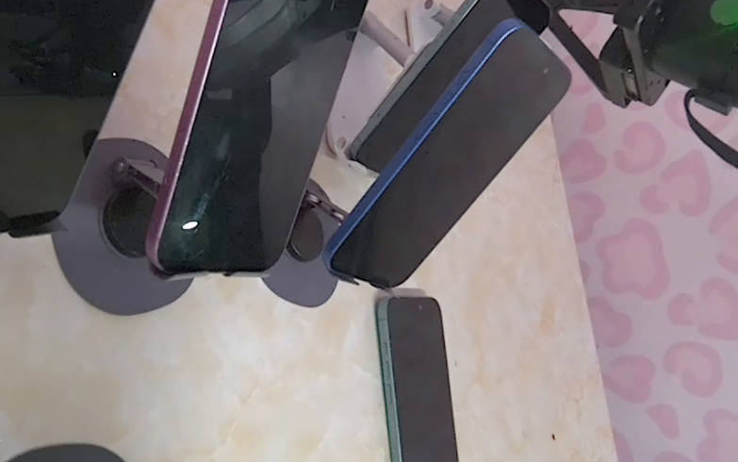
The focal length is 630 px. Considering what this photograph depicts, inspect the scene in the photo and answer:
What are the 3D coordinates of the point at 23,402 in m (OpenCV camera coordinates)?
(-0.142, 0.065, 0.245)

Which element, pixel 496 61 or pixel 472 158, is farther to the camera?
pixel 472 158

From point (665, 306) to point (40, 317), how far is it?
28.40 inches

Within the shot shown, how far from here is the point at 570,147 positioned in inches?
34.02

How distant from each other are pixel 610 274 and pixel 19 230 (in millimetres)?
745

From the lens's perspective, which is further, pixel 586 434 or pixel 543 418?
pixel 586 434

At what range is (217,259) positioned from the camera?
10.19 inches

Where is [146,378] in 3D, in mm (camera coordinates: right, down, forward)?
(-107, 66, 293)

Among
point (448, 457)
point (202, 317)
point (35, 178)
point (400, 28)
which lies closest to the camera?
point (35, 178)

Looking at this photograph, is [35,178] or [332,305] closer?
[35,178]

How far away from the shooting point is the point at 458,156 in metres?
0.327

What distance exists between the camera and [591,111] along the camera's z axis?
0.854 metres

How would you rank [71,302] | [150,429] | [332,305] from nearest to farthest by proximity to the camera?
1. [71,302]
2. [150,429]
3. [332,305]

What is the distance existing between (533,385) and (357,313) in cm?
26.3

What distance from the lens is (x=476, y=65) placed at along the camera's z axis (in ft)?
0.963

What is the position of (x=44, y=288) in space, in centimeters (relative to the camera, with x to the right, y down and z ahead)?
(-14.2, 2.3, 26.1)

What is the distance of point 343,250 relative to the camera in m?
0.327

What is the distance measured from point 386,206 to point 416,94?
12.5 cm

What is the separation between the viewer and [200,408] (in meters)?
0.314

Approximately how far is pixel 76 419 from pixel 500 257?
0.439 meters

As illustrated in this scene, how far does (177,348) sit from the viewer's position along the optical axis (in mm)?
311

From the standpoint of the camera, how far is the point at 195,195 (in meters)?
0.237

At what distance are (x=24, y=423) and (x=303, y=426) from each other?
0.535 feet
